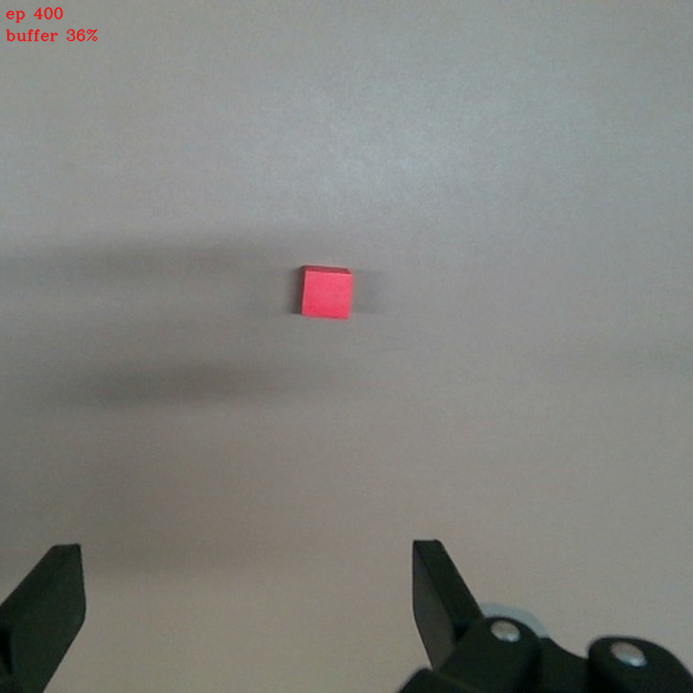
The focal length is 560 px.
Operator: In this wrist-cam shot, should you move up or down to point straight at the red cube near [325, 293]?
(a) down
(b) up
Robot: (b)
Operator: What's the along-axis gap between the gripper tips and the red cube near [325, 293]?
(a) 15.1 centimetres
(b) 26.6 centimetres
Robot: (b)
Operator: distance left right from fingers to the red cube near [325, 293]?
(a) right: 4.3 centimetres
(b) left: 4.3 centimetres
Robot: (a)
